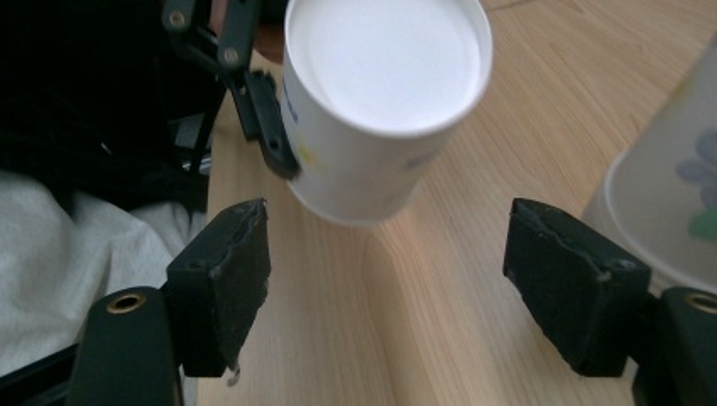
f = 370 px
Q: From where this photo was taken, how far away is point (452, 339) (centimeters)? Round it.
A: 21 centimeters from the camera.
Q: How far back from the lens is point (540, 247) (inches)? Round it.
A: Somewhere near 3 inches.
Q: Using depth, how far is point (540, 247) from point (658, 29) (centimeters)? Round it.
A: Approximately 40 centimeters.
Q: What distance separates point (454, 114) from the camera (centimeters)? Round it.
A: Estimated at 10 centimeters.
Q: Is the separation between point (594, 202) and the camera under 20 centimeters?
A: Yes.
